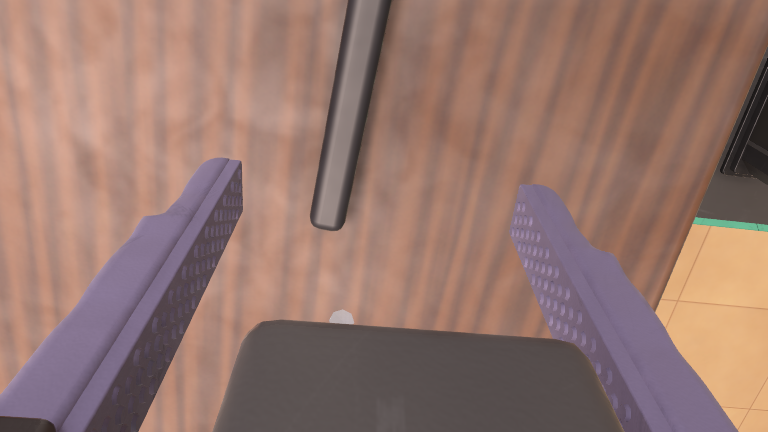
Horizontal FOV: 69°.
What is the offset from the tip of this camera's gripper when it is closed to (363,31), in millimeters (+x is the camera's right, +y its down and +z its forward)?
(-7, -71, 67)

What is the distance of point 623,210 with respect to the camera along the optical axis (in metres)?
0.29

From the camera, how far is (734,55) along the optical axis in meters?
0.25

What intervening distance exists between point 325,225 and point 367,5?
0.10 metres

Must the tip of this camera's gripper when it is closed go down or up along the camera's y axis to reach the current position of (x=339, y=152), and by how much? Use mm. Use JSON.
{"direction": "up", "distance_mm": 24}

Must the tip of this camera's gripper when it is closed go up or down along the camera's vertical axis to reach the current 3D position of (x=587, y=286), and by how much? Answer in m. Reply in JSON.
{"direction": "down", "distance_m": 0.021}

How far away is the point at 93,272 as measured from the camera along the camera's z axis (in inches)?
11.91

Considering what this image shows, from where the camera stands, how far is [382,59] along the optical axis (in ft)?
0.83

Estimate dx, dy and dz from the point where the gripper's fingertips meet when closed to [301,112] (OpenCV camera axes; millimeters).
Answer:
(-37, -43, 95)

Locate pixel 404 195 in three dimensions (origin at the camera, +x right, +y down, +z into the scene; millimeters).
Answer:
(10, -10, 284)

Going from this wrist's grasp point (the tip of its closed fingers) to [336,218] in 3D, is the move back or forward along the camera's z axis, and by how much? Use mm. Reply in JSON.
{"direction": "forward", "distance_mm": 108}

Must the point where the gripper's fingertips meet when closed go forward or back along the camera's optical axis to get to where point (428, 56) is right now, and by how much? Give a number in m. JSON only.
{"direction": "forward", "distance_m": 0.084}

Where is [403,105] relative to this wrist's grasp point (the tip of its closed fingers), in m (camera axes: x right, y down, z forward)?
(0.010, -0.046, 0.094)

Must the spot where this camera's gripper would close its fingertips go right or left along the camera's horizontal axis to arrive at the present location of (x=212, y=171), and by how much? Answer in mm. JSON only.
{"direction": "left", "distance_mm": 45}

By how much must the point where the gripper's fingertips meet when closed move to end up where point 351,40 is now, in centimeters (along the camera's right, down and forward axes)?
(-1.2, -6.8, 6.9)

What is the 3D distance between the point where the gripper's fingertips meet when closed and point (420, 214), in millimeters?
122

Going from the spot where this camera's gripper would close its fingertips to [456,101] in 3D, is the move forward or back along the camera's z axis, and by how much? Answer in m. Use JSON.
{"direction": "forward", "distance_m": 0.093}

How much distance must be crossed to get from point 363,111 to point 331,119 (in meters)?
0.01

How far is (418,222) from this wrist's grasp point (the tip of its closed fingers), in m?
0.12

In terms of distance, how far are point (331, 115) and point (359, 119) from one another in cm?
1.3
